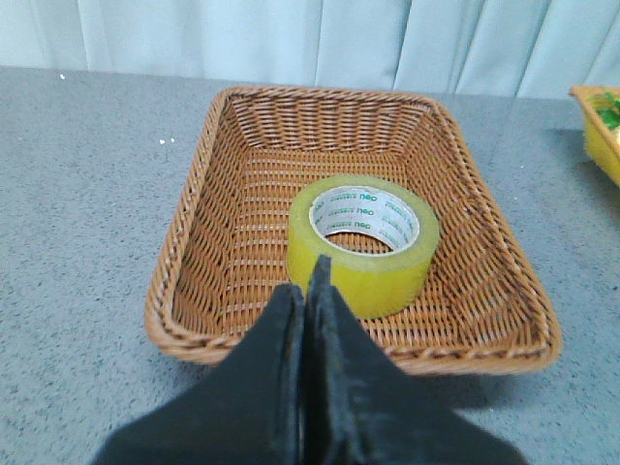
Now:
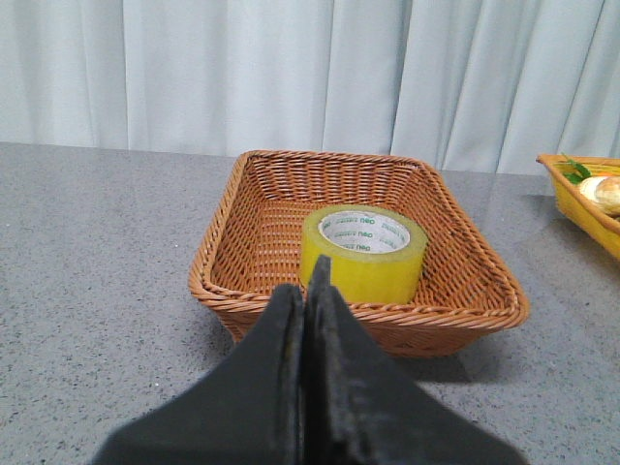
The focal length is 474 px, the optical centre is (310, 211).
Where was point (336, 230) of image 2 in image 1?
[331, 208]
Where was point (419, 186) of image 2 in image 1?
[431, 134]
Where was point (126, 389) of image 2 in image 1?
[81, 435]
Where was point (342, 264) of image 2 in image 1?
[338, 270]
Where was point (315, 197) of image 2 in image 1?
[307, 144]
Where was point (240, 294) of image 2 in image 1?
[210, 336]
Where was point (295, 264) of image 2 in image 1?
[283, 247]
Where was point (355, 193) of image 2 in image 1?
[354, 138]
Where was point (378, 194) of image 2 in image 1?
[381, 139]
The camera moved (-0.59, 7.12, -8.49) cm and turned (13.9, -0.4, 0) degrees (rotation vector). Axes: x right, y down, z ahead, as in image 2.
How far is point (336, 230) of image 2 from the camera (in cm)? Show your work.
Match in image 1: (331, 208)
Lens distortion: small
Without the rotation = (331, 208) rotated by (-13.9, 0.4, 0) degrees = (335, 325)
Disparity in y = 325 - 230 = 95 px
Pixels from centre = 325 - 211 = 114 px
Depth = (focal length · move down - pixels from centre · move ahead) / disparity = (474 · 7.12 - 114 · (-8.49)) / 95 = (3374.88 - (-967.86)) / 95 = 4342.74 / 95 = 45.7 cm
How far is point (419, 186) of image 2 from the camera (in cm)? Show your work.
Match in image 1: (431, 134)
Lens distortion: small
Without the rotation = (431, 134) rotated by (-13.9, 0.4, 0) degrees = (433, 250)
Disparity in y = 250 - 186 = 64 px
Pixels from centre = 250 - 211 = 39 px
Depth = (focal length · move down - pixels from centre · move ahead) / disparity = (474 · 7.12 - 39 · (-8.49)) / 64 = (3374.88 - (-331.11)) / 64 = 3705.99 / 64 = 57.9 cm
